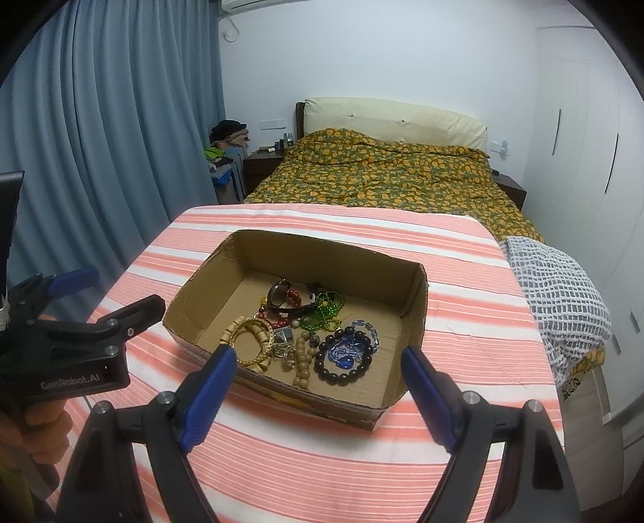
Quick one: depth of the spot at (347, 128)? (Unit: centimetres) 180.0 cm
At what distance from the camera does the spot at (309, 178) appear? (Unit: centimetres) 155.4 cm
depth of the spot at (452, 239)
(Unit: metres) 0.500 m
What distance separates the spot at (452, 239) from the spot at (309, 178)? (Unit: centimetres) 125.3 cm
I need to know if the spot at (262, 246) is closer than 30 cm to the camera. no
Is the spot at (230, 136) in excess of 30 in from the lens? yes
